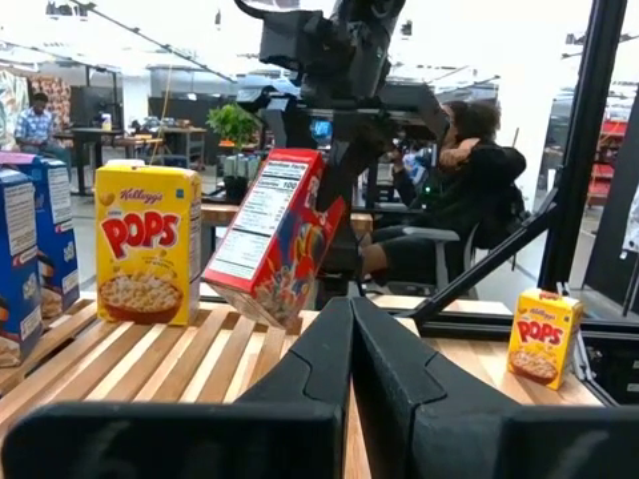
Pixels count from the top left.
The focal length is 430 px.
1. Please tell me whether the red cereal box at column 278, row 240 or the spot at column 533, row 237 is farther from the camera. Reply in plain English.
the spot at column 533, row 237
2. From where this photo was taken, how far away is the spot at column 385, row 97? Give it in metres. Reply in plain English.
Maybe 0.316m.
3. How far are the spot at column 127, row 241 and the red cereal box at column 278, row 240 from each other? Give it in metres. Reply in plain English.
My estimate is 0.118m.
